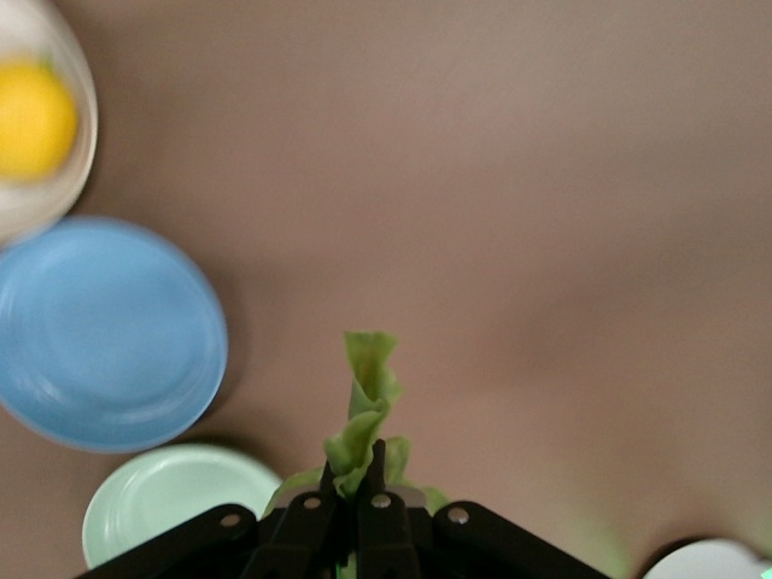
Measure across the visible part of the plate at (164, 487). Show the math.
Real span ≈ 15.6 cm
Opposite edges: (85, 520), (265, 465)
Apparent span = √((265 - 85)² + (520 - 465)²) = 188 px
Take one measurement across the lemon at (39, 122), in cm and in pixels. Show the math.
Real span ≈ 7.7 cm
Opposite edges: (39, 60), (39, 177)
Apparent span = 177 - 60 = 117 px
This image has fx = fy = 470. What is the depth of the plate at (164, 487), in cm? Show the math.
Depth = focal length × real span / apparent span = 470 × 15.6 / 188 = 39.0 cm
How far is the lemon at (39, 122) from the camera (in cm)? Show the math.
Depth = focal length × real span / apparent span = 470 × 7.7 / 117 = 30.9 cm
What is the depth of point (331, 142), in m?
0.364
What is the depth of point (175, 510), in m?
0.408
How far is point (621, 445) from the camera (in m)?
0.472
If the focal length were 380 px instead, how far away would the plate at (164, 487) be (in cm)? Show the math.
Depth = focal length × real span / apparent span = 380 × 15.6 / 188 = 31.5 cm
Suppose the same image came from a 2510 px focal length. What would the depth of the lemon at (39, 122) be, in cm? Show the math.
Depth = focal length × real span / apparent span = 2510 × 7.7 / 117 = 165.2 cm
